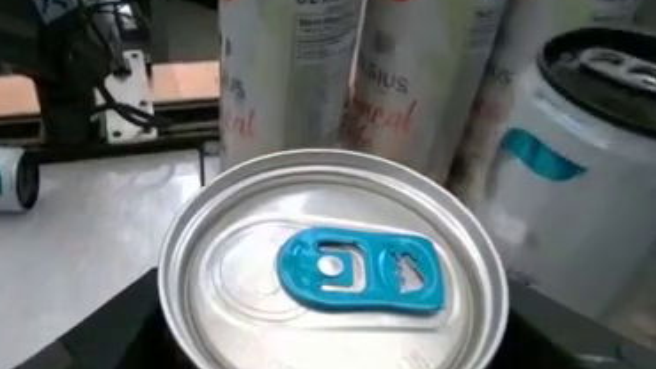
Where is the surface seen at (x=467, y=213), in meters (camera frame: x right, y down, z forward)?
(0.023, 0.005, 0.100)

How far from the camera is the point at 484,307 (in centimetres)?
9.0

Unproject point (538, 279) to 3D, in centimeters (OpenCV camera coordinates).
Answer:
(5.9, 2.7, 16.8)

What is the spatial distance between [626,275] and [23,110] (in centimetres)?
62.8

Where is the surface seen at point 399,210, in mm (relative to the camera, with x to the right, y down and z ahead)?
(12, 5, 103)

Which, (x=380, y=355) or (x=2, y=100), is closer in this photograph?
(x=380, y=355)

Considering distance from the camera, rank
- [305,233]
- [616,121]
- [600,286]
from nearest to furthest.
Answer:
1. [305,233]
2. [616,121]
3. [600,286]

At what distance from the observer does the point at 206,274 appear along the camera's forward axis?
0.289 feet

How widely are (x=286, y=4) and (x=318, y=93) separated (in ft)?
0.135

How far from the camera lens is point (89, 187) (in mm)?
545

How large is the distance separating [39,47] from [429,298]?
1.567 ft

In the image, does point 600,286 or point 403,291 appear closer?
point 403,291

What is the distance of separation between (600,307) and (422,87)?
11.9cm

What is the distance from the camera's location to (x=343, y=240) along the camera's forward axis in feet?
0.307

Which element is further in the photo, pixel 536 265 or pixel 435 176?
pixel 435 176

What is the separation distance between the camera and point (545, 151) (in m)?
0.152

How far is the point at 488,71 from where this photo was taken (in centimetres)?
27.7

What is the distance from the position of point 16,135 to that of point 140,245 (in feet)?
0.701

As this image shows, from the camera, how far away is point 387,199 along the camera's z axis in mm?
104

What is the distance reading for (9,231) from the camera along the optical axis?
488 millimetres

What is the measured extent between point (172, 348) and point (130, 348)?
0.012m

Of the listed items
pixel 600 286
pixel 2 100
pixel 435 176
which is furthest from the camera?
pixel 2 100

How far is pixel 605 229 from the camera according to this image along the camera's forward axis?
0.496ft
